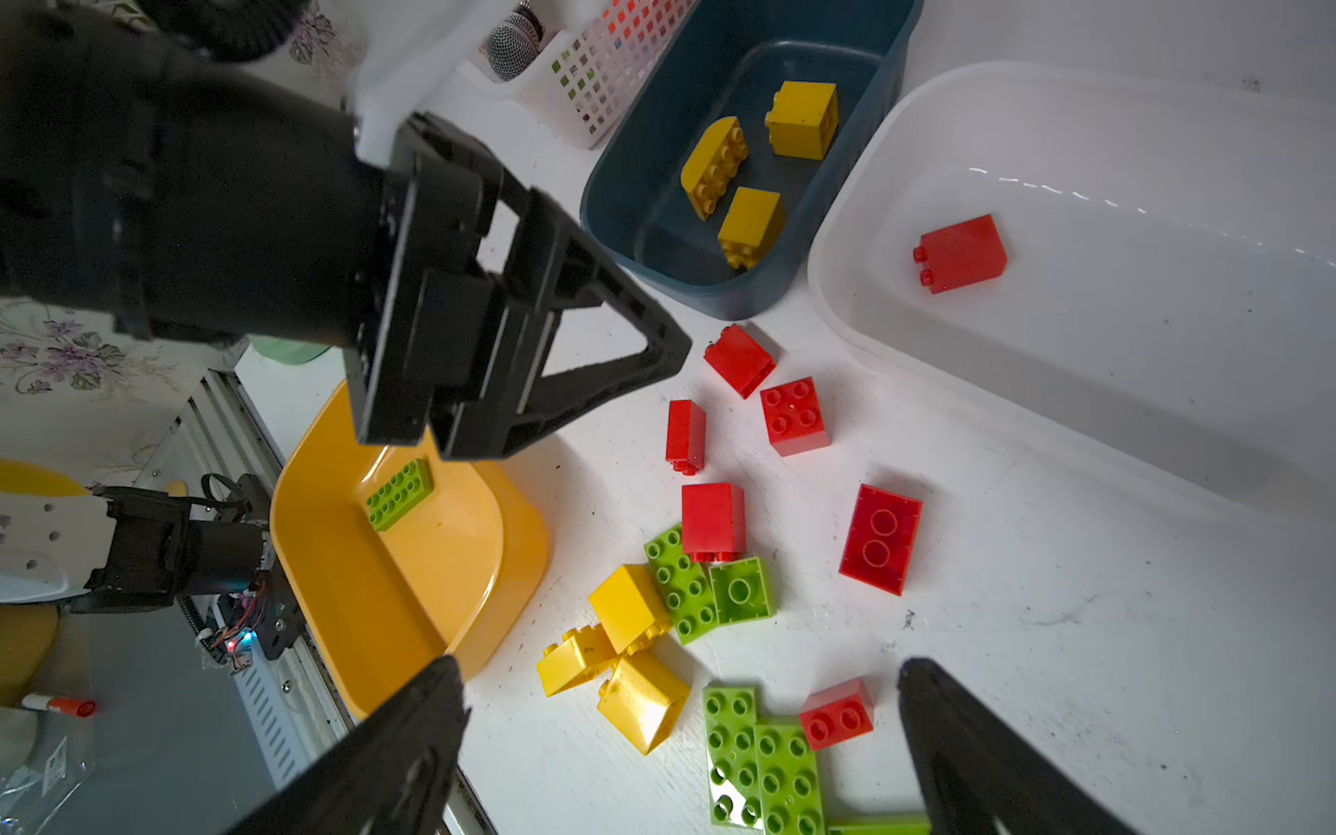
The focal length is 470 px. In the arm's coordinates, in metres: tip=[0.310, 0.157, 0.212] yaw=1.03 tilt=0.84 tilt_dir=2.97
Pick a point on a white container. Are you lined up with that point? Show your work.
White container: at (1152, 325)
Where the gripper would land if lowered vertically: (800, 612)
Offset right in the picture ~ 0.191 m
Offset up in the picture ~ 0.139 m
Picture right, in the arm's axes = (cos(yaw), sin(yaw)) = (cos(1.03), sin(1.03)) = (0.515, 0.857)
Picture up, in the arm's axes = (-sin(yaw), cos(yaw)) = (-0.857, 0.515)
Move = offset right * picture right + offset up * picture up = 0.191 * (0.515, 0.857) + 0.139 * (-0.857, 0.515) = (-0.021, 0.235) m
Goal = tip + move = (0.310, 0.157) + (-0.021, 0.235) = (0.289, 0.392) m
Length of the move = sqrt((-0.021)**2 + 0.235**2) = 0.236 m
Lined up (within 0.02 m)? 0.236 >= 0.02, so no
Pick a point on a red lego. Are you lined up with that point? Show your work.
Red lego: at (962, 256)
Where the gripper would land if lowered vertically: (800, 612)
Offset right in the picture ~ 0.111 m
Offset up in the picture ~ 0.192 m
Picture right, in the arm's axes = (cos(yaw), sin(yaw)) = (cos(1.03), sin(1.03)) = (0.515, 0.857)
Picture up, in the arm's axes = (-sin(yaw), cos(yaw)) = (-0.857, 0.515)
Move = offset right * picture right + offset up * picture up = 0.111 * (0.515, 0.857) + 0.192 * (-0.857, 0.515) = (-0.107, 0.194) m
Goal = tip + move = (0.310, 0.157) + (-0.107, 0.194) = (0.203, 0.351) m
Length of the move = sqrt((-0.107)**2 + 0.194**2) = 0.222 m
Lined up (within 0.02 m)? 0.222 >= 0.02, so no
